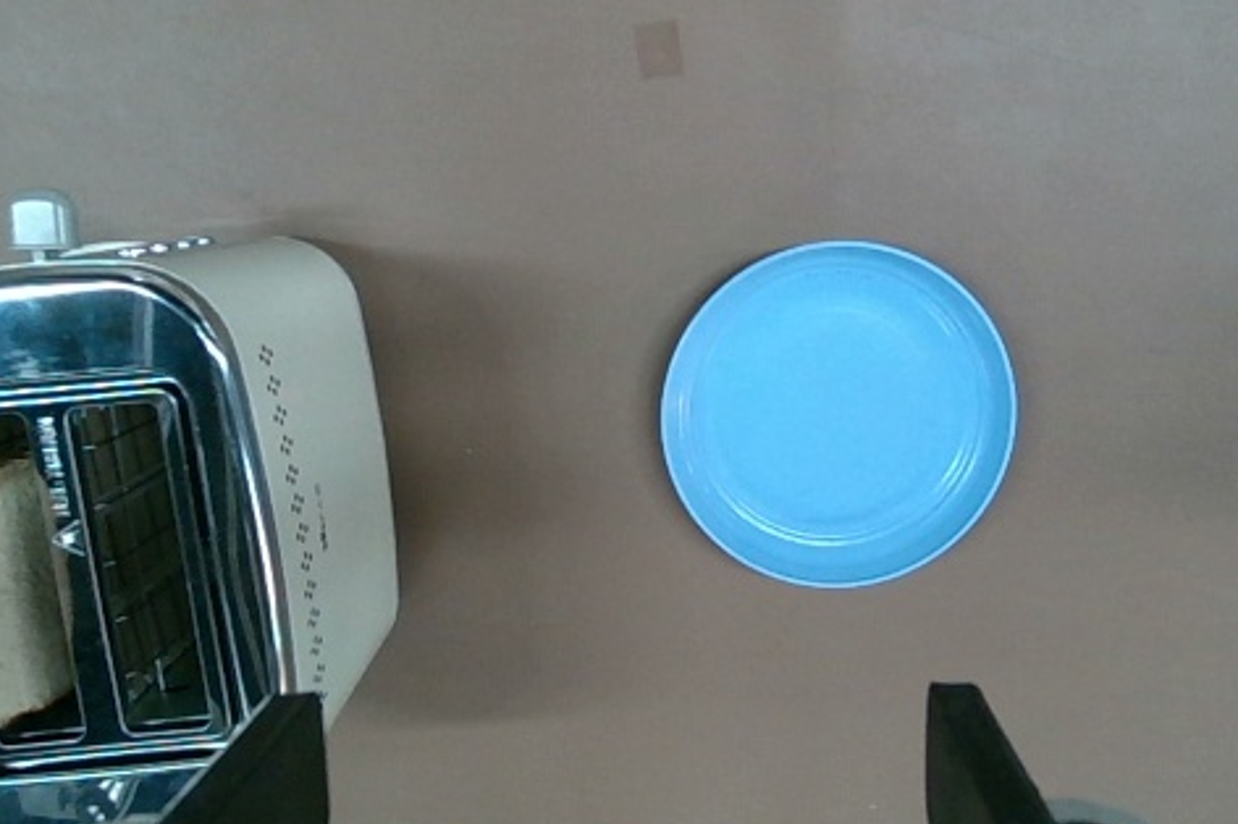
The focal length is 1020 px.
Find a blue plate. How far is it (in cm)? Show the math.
Position in the image: (838, 408)
Endpoints: (662, 414), (1016, 414)
Span in pixels = 1016 - 662 = 354 px
Actual span: about 19.9 cm
Distance = focal length * actual span / span in pixels = 1020 * 19.9 / 354 = 57.3 cm
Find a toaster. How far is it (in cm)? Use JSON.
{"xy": [184, 381], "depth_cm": 39.3}
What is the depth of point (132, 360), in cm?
39.0
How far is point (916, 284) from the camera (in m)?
0.565
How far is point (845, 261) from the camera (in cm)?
56.2
